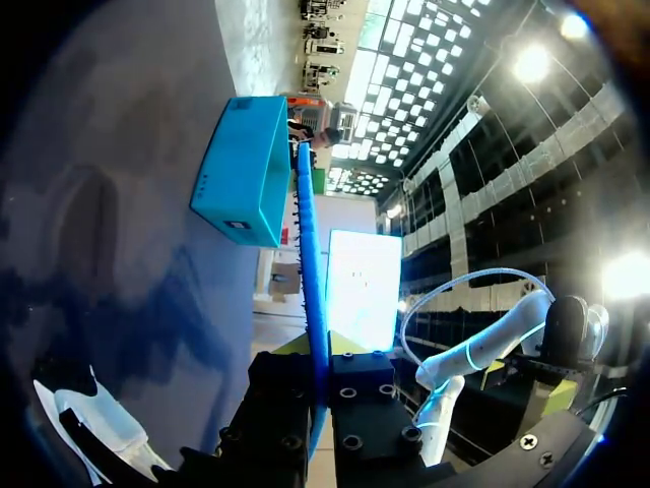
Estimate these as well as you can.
depth reading for pixel (x=399, y=106):
5.8 m
depth reading for pixel (x=399, y=118):
6.2 m
depth reading for pixel (x=365, y=229):
2.6 m
depth reading for pixel (x=424, y=268):
6.8 m
depth reading for pixel (x=332, y=134):
1.9 m
depth reading for pixel (x=185, y=143):
0.3 m
est. distance pixel (x=399, y=118) to pixel (x=185, y=143):
7.9 m
